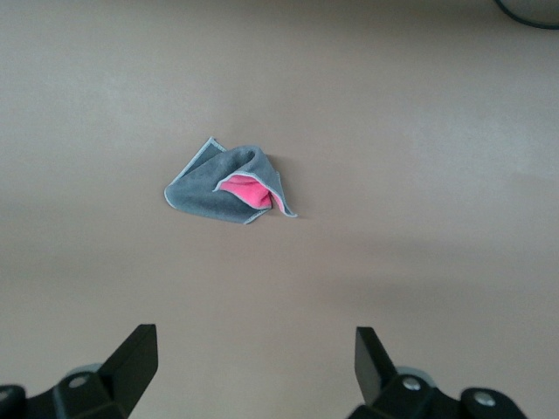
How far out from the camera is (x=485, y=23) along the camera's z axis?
0.521 metres

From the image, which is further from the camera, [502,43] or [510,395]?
[510,395]

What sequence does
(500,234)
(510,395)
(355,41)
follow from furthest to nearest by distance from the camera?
(510,395)
(500,234)
(355,41)

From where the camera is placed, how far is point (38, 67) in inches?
20.51

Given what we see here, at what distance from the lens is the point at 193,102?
0.532 meters

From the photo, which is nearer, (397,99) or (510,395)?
(397,99)

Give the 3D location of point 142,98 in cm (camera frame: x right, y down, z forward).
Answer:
(-21.9, -17.8, 53.0)

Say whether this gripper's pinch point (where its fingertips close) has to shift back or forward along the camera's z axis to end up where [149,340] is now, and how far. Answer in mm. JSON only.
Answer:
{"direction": "back", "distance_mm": 21}

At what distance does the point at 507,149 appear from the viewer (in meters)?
0.549

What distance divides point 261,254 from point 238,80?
0.926 feet

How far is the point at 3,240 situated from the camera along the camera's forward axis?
0.558 metres

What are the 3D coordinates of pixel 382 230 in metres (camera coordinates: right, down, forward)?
(0.168, 0.034, 0.566)

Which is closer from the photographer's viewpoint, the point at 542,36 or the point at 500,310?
the point at 542,36

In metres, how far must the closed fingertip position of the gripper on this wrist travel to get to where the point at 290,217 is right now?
0.401

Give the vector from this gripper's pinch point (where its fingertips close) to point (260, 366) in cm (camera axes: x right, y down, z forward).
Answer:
(-2.6, 21.6, 43.3)

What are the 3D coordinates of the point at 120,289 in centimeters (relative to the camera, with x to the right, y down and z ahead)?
(-27.6, 13.4, 57.3)

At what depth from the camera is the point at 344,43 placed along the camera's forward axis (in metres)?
0.523

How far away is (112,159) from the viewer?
54.3 cm

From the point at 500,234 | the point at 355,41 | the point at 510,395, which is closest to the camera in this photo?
the point at 355,41

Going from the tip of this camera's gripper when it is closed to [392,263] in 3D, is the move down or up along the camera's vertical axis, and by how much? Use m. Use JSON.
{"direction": "down", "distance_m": 0.029}

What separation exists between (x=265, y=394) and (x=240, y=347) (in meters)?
0.100

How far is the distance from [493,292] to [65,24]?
0.825m

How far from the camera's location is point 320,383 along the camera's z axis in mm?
603

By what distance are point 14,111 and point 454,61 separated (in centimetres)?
70.0

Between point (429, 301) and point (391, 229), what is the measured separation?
0.147 metres

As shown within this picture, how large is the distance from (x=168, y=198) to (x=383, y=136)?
1.178 ft

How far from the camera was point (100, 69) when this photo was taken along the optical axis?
20.58 inches
